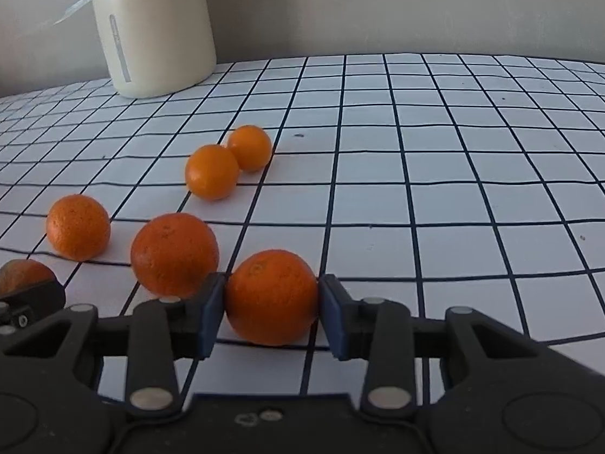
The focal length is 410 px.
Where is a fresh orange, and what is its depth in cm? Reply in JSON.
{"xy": [271, 294], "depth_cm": 12.8}
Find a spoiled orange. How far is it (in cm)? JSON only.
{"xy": [21, 275], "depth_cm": 16.2}
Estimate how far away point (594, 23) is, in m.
0.395
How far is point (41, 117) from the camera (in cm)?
46.6
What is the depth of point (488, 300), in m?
0.162
